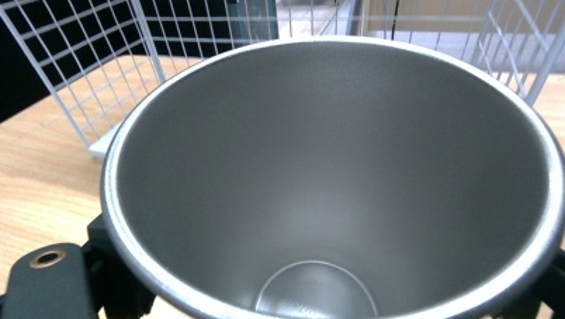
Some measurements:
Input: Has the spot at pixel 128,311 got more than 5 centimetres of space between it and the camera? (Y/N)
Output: Y
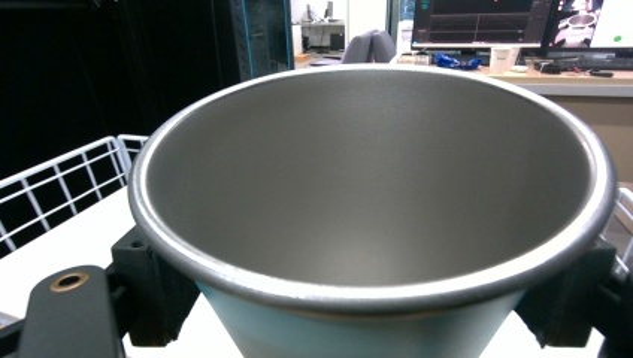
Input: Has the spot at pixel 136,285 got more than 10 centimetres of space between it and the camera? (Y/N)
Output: N
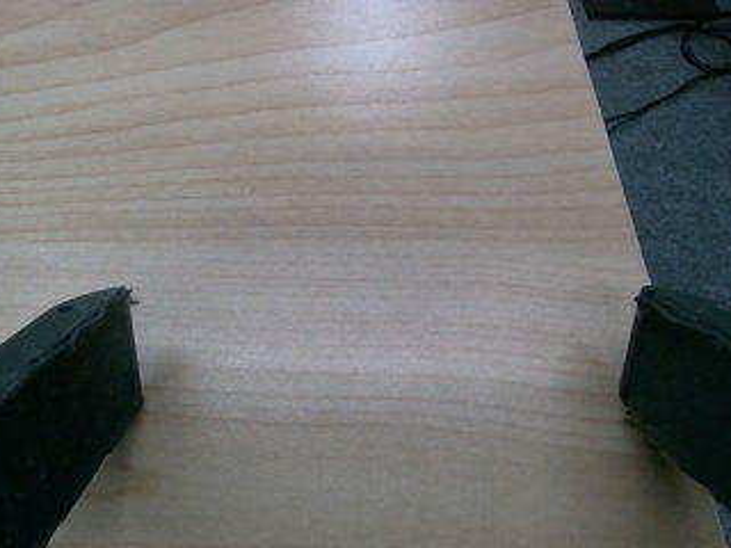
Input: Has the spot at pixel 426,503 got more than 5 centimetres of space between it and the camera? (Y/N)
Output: Y
